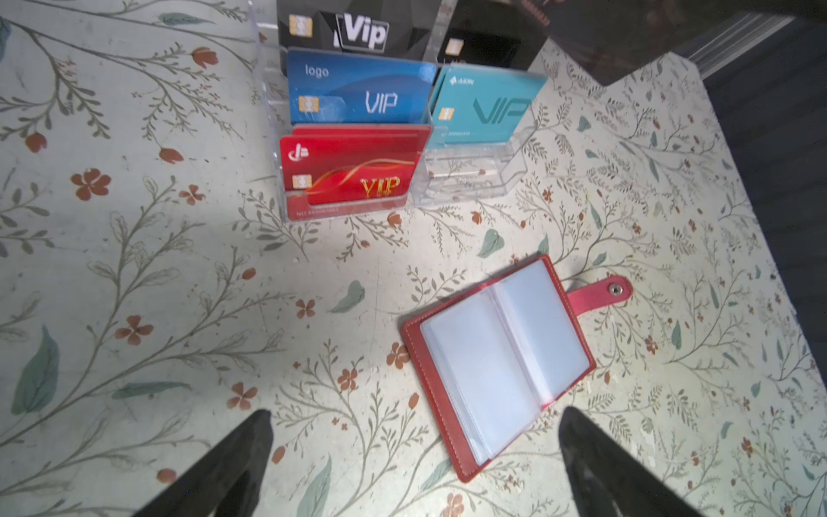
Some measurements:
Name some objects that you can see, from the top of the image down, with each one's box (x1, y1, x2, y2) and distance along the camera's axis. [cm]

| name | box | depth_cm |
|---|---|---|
| black VIP card | [437, 0, 547, 70] | 19.0 |
| black VIP card | [277, 0, 441, 60] | 16.5 |
| clear acrylic card stand | [249, 0, 536, 221] | 25.3 |
| blue VIP card | [286, 48, 436, 124] | 15.7 |
| blue VIP card | [431, 64, 547, 146] | 20.6 |
| red VIP card | [280, 126, 430, 205] | 17.4 |
| red card holder wallet | [401, 255, 633, 483] | 25.4 |

